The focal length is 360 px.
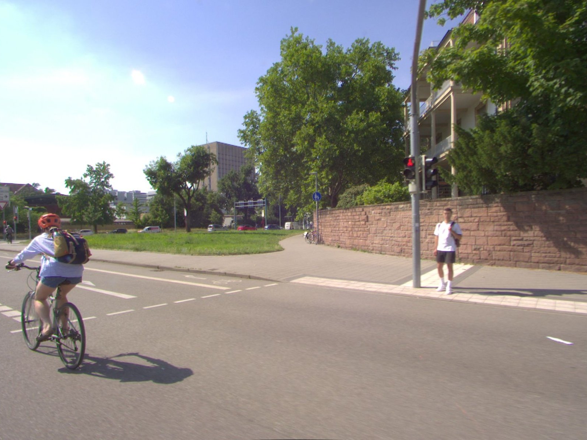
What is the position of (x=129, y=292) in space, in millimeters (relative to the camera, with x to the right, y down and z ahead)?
(-4004, 1692, 8756)

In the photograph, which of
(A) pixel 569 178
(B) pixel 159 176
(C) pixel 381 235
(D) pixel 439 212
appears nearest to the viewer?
(A) pixel 569 178

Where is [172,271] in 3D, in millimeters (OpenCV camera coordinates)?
(-4570, 1862, 13627)

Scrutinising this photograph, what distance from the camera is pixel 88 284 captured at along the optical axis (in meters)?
4.11

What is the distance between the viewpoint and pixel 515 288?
8.62 metres

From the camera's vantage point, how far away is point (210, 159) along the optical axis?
4537 cm

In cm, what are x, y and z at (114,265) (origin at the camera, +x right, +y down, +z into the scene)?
(-759, 186, 1523)

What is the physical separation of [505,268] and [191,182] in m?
38.9

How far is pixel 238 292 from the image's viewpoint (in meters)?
8.80

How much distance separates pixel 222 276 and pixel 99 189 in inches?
3095

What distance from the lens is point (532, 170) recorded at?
1025 centimetres

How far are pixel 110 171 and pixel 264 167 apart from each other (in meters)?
59.1

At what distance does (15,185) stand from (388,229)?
34951 millimetres

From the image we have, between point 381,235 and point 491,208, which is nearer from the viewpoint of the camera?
point 491,208

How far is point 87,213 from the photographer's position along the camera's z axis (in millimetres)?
67870

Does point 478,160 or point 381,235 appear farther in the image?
point 381,235

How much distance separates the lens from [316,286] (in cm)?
961

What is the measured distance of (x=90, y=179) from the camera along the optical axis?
79.5 m

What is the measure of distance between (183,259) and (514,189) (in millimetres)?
13138

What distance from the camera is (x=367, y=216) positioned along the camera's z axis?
57.4 feet

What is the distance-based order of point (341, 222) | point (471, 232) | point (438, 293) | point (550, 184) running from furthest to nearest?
point (341, 222), point (471, 232), point (550, 184), point (438, 293)

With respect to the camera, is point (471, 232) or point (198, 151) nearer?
point (471, 232)

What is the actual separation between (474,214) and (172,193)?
129ft
